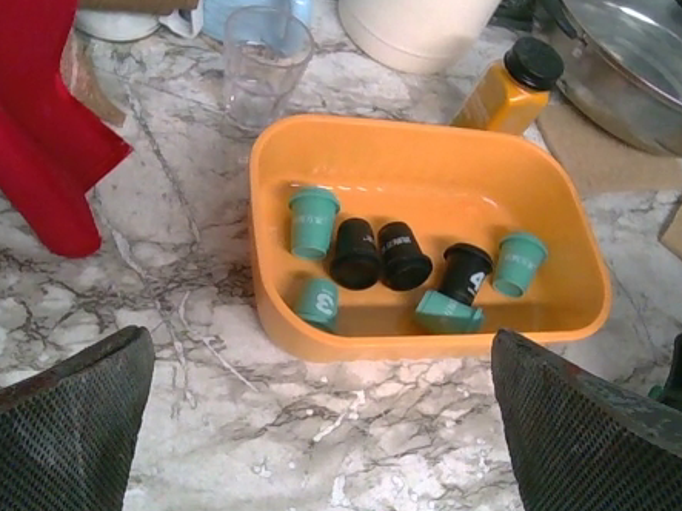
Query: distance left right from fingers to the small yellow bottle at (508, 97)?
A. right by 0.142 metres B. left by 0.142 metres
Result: A. right by 0.142 metres
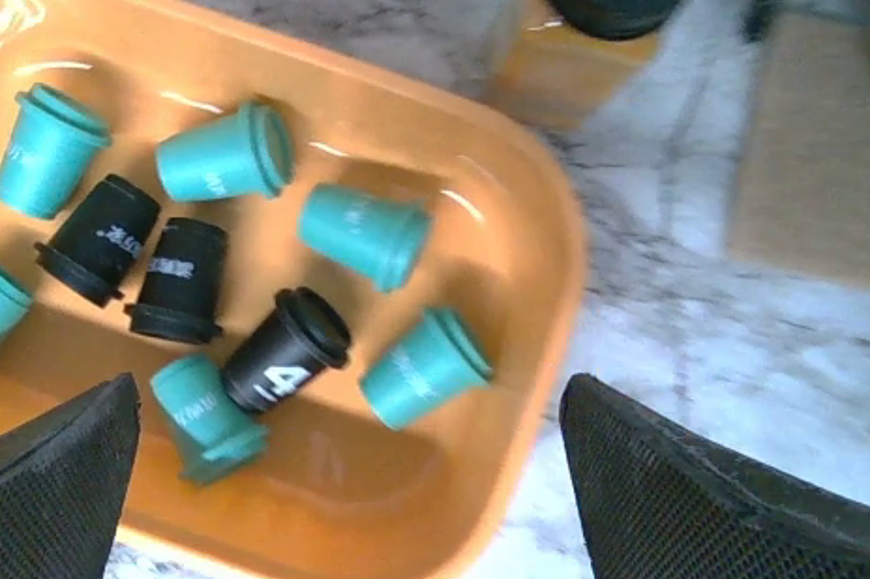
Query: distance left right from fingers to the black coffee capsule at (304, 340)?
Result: left by 0.014 metres
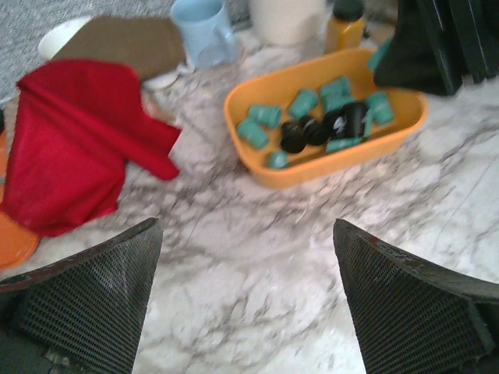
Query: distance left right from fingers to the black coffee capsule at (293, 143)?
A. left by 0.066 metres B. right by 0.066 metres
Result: B. right by 0.066 metres
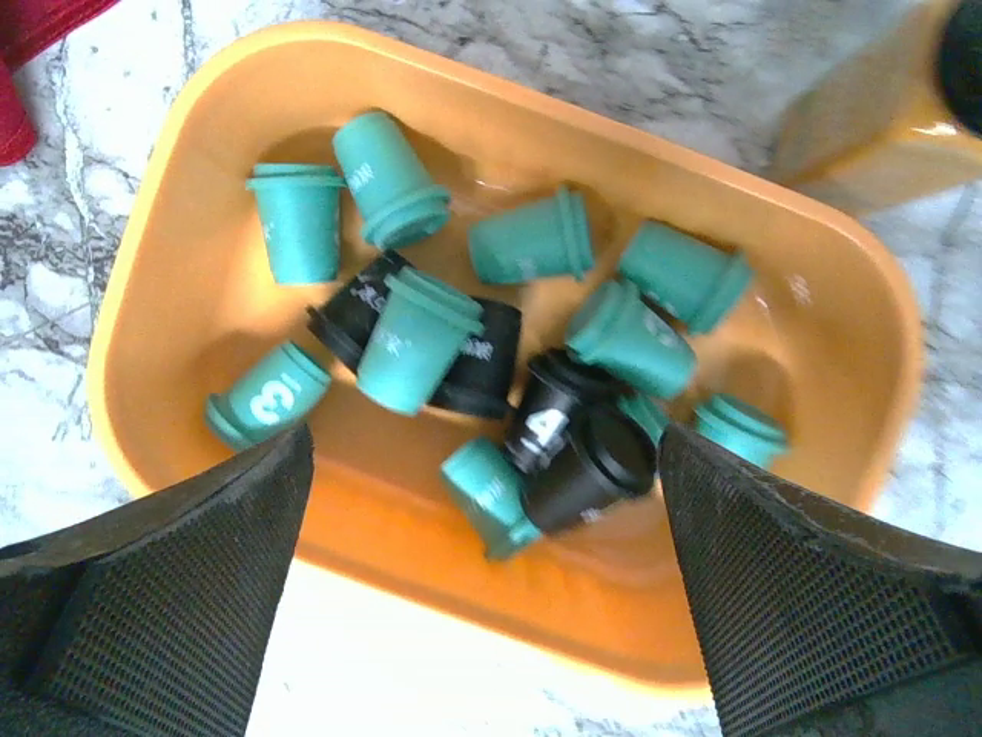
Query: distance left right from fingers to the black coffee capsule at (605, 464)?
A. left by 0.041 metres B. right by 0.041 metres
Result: B. right by 0.041 metres
